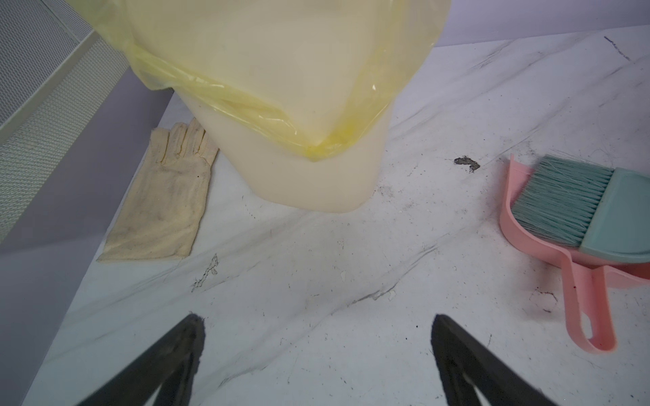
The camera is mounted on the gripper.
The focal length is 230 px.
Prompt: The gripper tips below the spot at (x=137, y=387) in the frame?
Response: No.

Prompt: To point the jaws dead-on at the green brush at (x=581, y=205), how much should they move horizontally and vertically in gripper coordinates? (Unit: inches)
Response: 11.7 in to the right and 1.2 in down.

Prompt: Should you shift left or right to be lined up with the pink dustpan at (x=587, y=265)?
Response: Right.

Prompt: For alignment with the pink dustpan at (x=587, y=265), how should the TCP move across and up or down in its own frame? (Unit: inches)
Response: 11.2 in to the right and 3.0 in down.

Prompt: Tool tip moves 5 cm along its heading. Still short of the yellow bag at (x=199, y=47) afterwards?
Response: Yes.

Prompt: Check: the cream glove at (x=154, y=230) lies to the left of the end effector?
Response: Yes.

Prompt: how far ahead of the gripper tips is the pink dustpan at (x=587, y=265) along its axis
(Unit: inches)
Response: Approximately 4.7 in.

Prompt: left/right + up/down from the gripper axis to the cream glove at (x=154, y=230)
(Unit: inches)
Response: 8.8 in to the left and 3.5 in down.

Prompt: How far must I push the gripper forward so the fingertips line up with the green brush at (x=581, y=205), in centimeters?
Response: Approximately 16.1 cm.

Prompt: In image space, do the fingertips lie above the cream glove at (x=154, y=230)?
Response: No.

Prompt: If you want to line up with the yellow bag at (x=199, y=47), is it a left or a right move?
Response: Left.

